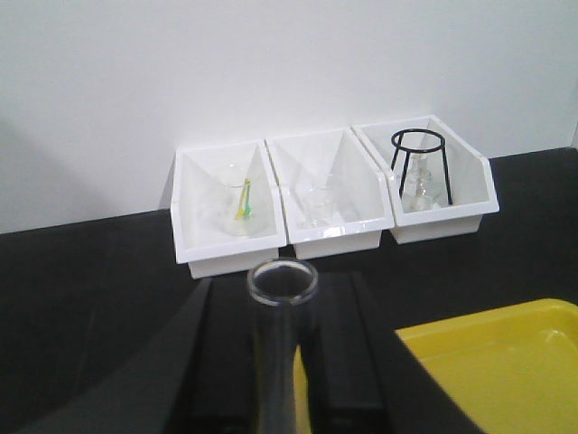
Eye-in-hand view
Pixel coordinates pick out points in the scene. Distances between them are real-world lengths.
* **straight-line distance the spot at (91,153) to the spot at (95,89):** 11.2 cm
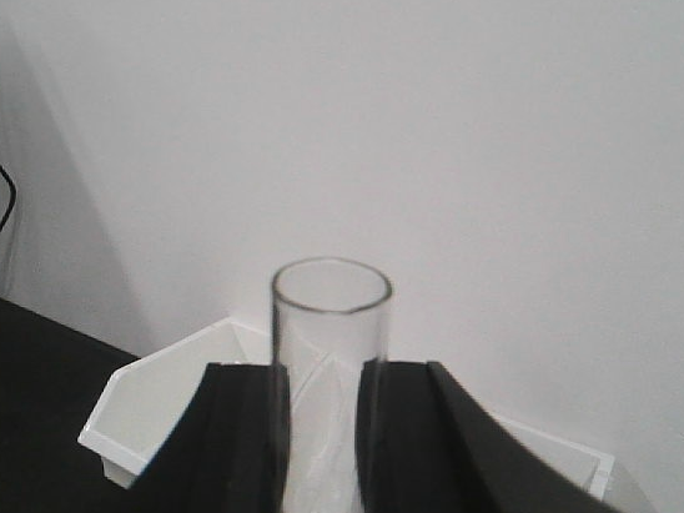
* **straight-line distance the spot at (413,157) to the spot at (234,449):** 55.9 cm
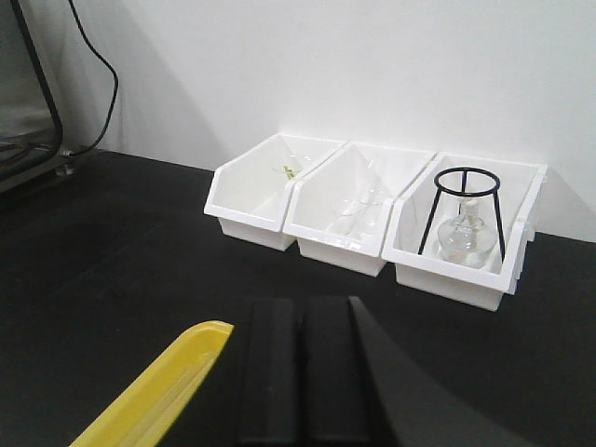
* **straight-line distance the spot at (535,123) to the spot at (136,72):** 82.1 cm
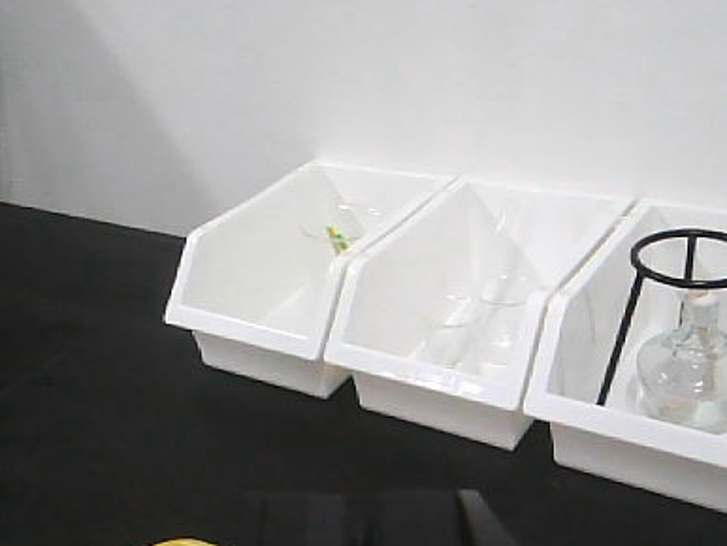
* **straight-line distance the spot at (377,113) to the spot at (100,368):** 33.6 cm
